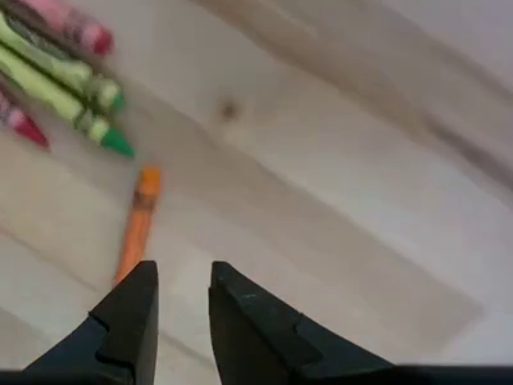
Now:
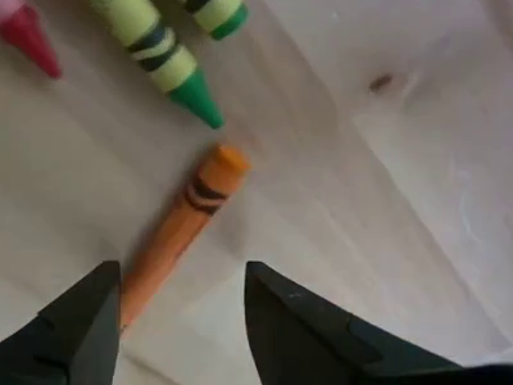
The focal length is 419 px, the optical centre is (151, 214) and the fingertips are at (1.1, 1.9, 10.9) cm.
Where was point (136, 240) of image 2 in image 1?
[121, 237]
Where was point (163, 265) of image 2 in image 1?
[138, 248]
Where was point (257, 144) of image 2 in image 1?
[165, 164]
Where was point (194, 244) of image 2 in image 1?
[150, 231]
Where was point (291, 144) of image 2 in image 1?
[188, 160]
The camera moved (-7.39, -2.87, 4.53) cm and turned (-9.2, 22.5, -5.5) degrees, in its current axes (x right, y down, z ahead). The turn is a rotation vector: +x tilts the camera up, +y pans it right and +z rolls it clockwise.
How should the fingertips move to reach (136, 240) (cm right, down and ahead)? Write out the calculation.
Match in image 1: (121, 237)
Lens distortion: small
With the camera's turn undone = (121, 237) rotated by (9.2, -22.5, 5.5) degrees = (-58, 155)
Shift in x = -58 - 136 = -194 px
Pixels from centre = -58 - 151 = -209 px
Depth = (focal length * move right - pixels from centre * move ahead) / shift = (419 * (-7.39) - (-209) * 4.53) / (-194) = (-3096.41 - (-946.77)) / (-194) = -2149.64 / (-194) = 11.1 cm
Right of the camera = (x - centre x) * depth / focal length = (136 - 151) * 11.1 / 419 = -0.4 cm
Down from the camera = (y - centre y) * depth / focal length = (240 - 214) * 11.1 / 419 = 0.7 cm
Offset = (right, down, depth) - fingertips = (-0.4, 0.7, 11.1) - (1.1, 1.9, 10.9) = (-1.5, -1.2, 0.2) cm
Would closing now pinch that exact spot? maybe
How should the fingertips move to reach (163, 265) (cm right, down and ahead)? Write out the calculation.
Match in image 1: (138, 248)
Lens distortion: small
With the camera's turn undone = (138, 248) rotated by (9.2, -22.5, 5.5) degrees = (-38, 170)
Shift in x = -38 - 163 = -201 px
Pixels from centre = -38 - 151 = -189 px
Depth = (focal length * move right - pixels from centre * move ahead) / shift = (419 * (-7.39) - (-189) * 4.53) / (-201) = (-3096.41 - (-856.17)) / (-201) = -2240.24 / (-201) = 11.1 cm
Right of the camera = (x - centre x) * depth / focal length = (163 - 151) * 11.1 / 419 = 0.3 cm
Down from the camera = (y - centre y) * depth / focal length = (265 - 214) * 11.1 / 419 = 1.4 cm
Offset = (right, down, depth) - fingertips = (0.3, 1.4, 11.1) - (1.1, 1.9, 10.9) = (-0.8, -0.5, 0.2) cm
Would closing now pinch that exact spot? yes
